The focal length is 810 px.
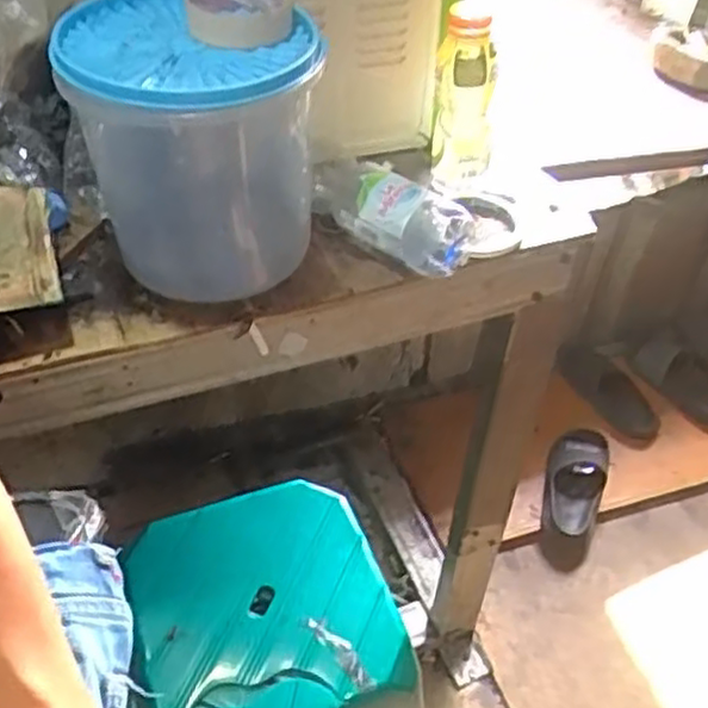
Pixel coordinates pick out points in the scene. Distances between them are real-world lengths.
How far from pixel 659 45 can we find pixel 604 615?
45.93 inches

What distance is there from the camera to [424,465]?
153.1cm

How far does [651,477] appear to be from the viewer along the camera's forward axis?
1.558 meters

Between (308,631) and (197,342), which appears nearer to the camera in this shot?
(197,342)

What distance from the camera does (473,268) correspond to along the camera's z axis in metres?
0.740

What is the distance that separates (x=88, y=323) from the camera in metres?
0.650

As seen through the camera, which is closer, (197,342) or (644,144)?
(197,342)

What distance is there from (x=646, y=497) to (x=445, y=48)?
110.8 centimetres

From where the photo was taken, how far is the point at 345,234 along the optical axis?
72.2 cm

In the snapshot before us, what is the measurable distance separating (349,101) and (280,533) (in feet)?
1.585

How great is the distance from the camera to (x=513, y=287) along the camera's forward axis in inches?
30.45

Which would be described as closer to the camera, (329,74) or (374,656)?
(329,74)

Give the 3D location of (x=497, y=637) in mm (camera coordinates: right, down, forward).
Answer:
(236, 465, 1339)

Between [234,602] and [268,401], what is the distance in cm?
66.9

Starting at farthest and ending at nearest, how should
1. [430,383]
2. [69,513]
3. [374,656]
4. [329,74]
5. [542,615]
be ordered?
[430,383]
[542,615]
[374,656]
[329,74]
[69,513]

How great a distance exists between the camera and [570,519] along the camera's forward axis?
1467 mm

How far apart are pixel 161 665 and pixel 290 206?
49.4cm

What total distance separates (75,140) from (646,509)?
123.7 centimetres

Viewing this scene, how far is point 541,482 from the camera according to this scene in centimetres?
149.4

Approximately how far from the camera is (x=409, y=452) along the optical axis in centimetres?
155.3

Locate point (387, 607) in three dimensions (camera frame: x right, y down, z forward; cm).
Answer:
(3.8, 28.6, 91.9)

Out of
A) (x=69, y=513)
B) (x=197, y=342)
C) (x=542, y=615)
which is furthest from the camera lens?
(x=542, y=615)

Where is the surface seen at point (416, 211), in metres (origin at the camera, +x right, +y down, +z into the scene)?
(0.052, -0.117, 0.671)
